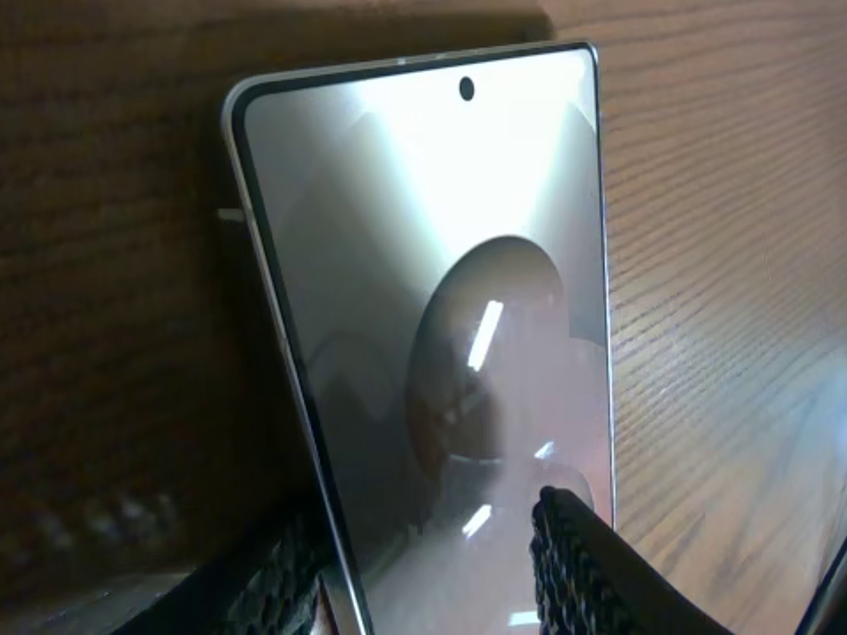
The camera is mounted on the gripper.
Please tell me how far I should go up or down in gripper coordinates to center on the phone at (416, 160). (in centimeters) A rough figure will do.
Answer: 5 cm up
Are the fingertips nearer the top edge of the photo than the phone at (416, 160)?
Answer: no
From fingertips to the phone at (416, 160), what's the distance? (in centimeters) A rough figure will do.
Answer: 6 cm
